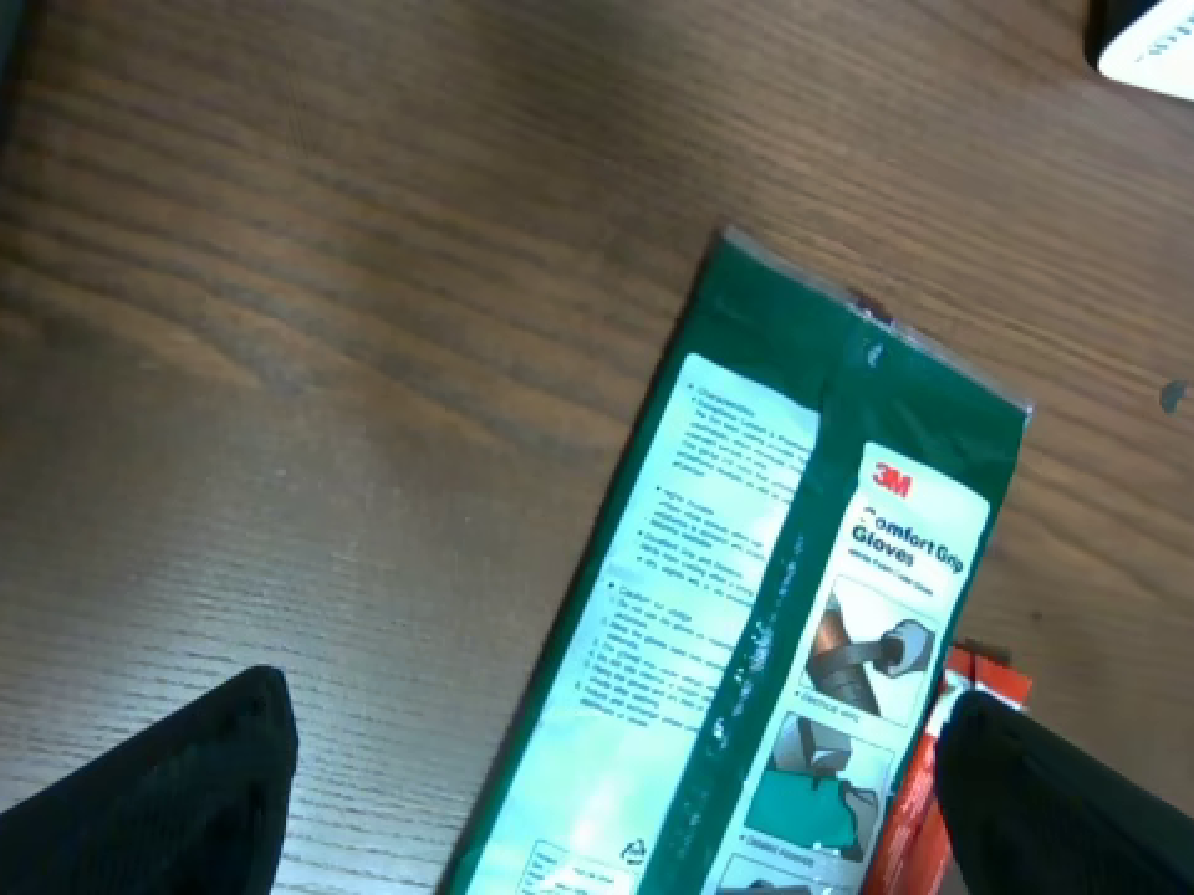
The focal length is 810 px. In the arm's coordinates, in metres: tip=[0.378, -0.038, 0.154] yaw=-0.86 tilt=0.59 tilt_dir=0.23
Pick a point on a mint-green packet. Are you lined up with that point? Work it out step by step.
Mint-green packet: pixel (740, 672)
Where the gripper would land: (453, 584)
Gap right in the image: about 0.089 m
Gap up in the image: about -0.027 m
Image right, in the arm's axes = (cos(yaw), sin(yaw)) = (cos(-0.86), sin(-0.86)) = (0.652, -0.758)
Image up, in the arm's axes = (-sin(yaw), cos(yaw)) = (0.758, 0.652)
Move = gap right * image right + gap up * image up = 0.089 * (0.652, -0.758) + (-0.027) * (0.758, 0.652) = (0.038, -0.085) m
New position = tip + move = (0.378, -0.038) + (0.038, -0.085) = (0.416, -0.123) m
Length of the move = sqrt(0.038^2 + (-0.085)^2) = 0.093 m
Lined up (within 0.02 m)? 0.093 >= 0.02, so no
